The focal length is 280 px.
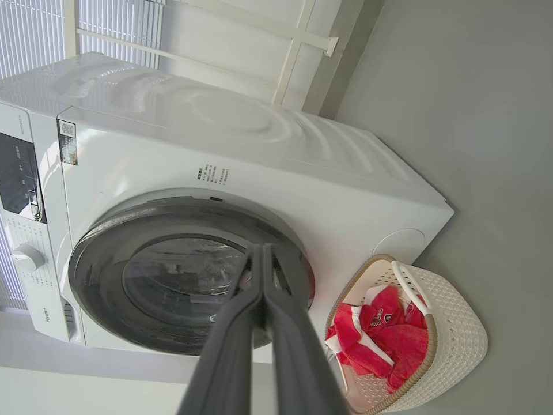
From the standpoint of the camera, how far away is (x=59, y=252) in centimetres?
50.7

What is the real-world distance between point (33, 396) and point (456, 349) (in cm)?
213.7

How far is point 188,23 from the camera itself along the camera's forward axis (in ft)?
3.677

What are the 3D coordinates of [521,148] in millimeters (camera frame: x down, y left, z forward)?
(-94, -391, 475)

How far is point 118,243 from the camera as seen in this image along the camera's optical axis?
0.454m

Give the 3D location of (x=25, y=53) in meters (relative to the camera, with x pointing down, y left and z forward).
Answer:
(-0.664, 1.079, 1.096)

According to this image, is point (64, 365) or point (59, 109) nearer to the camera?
point (59, 109)

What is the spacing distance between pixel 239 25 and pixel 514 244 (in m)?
1.183

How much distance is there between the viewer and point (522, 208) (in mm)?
457

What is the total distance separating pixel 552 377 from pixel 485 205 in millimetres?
266

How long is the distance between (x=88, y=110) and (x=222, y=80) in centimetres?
94.4

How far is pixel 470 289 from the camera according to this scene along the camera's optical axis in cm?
51.5

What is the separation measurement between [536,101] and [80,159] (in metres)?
0.719

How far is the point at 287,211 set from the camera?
0.509m

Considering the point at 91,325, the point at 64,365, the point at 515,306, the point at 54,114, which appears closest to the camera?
the point at 54,114

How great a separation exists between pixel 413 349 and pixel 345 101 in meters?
0.948

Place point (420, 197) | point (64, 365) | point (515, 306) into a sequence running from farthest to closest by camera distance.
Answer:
point (64, 365) → point (420, 197) → point (515, 306)

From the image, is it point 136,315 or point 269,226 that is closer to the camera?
point 269,226

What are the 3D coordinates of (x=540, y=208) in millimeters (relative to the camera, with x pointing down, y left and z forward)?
(1, -384, 433)

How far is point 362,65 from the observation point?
42.93 inches

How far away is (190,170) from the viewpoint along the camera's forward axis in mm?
442

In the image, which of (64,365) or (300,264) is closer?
(300,264)

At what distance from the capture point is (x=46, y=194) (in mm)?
441
